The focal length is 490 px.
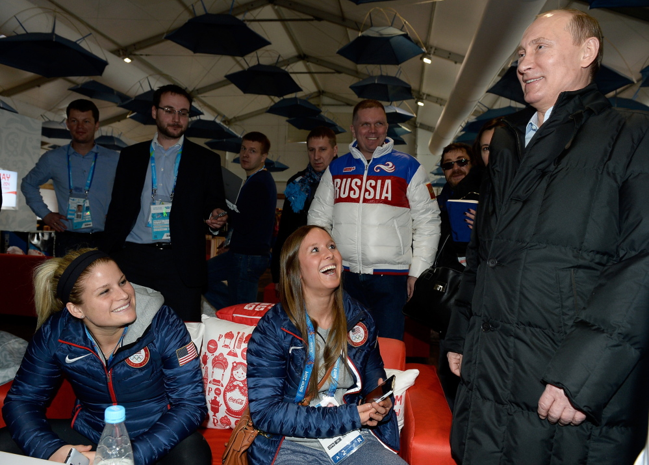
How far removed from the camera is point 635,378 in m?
1.08

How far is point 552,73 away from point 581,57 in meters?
0.08

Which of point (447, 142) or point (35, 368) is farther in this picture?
point (447, 142)

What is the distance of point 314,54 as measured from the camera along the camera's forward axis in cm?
1524

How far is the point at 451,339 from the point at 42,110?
15.7 meters

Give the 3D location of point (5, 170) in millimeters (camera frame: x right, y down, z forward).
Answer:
(-6960, -1361, 10797)

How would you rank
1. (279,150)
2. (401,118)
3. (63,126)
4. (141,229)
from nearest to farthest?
(141,229), (401,118), (63,126), (279,150)

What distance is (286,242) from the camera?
1882 millimetres

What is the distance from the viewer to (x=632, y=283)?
3.30 feet

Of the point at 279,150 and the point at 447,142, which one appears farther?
the point at 279,150

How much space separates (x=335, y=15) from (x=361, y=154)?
31.8ft

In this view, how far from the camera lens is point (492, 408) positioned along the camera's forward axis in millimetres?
1222

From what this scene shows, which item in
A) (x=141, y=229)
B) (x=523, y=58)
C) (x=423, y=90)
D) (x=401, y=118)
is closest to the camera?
(x=523, y=58)

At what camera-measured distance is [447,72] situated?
38.9ft

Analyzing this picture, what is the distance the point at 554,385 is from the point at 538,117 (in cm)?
70

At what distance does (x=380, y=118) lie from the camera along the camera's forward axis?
8.32 feet

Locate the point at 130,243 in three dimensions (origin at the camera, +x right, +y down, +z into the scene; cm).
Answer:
(-99, 6, 252)

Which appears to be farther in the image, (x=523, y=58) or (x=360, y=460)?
(x=360, y=460)

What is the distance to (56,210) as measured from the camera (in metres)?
14.6

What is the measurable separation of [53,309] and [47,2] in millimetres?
9830

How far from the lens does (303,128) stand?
11047 millimetres

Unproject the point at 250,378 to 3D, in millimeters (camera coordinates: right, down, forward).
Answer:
(-241, 475, 1607)

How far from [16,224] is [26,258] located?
23.3 ft
